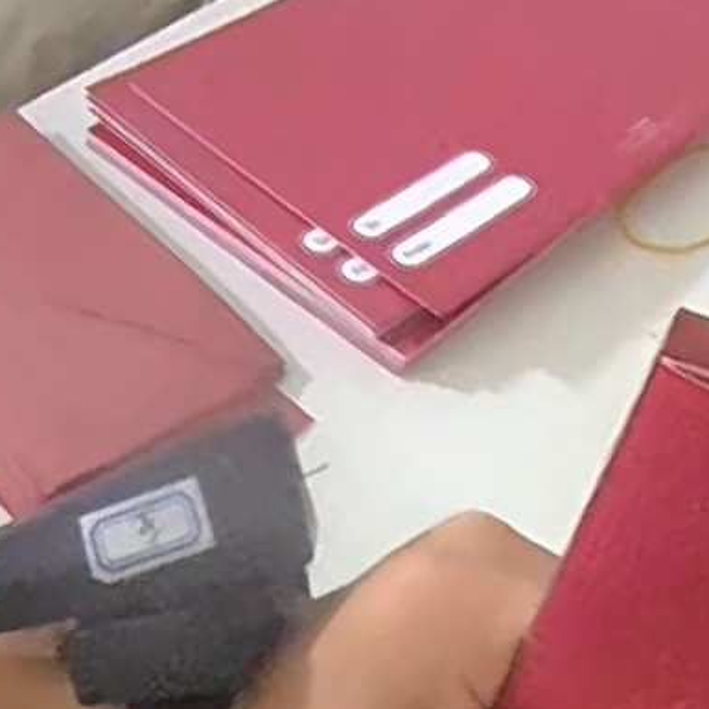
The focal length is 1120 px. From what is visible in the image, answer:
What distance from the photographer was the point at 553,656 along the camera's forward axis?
193 mm

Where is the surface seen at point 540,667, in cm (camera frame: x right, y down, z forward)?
(3.0, 5.2, 19.5)

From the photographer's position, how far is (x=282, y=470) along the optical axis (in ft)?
0.726

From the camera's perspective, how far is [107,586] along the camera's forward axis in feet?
0.693

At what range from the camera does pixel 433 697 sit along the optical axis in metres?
0.196

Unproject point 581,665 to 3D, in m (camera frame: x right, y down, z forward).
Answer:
(0.037, 0.051, 0.194)

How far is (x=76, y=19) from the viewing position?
0.722m

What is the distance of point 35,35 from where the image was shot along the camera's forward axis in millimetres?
705

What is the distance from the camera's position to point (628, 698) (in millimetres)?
196

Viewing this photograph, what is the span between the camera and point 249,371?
38.6 cm

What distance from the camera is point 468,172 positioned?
1.393 ft
